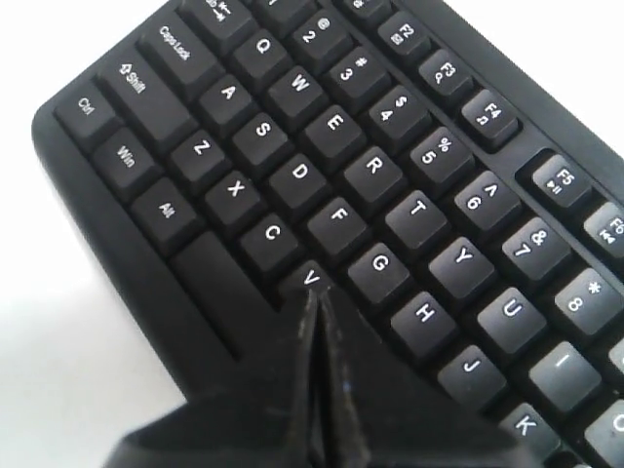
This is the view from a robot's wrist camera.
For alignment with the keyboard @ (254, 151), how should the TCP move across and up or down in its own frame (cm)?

left: 1.9, up: 3.9

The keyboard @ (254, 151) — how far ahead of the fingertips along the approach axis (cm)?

5.1

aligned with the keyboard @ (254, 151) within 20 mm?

no

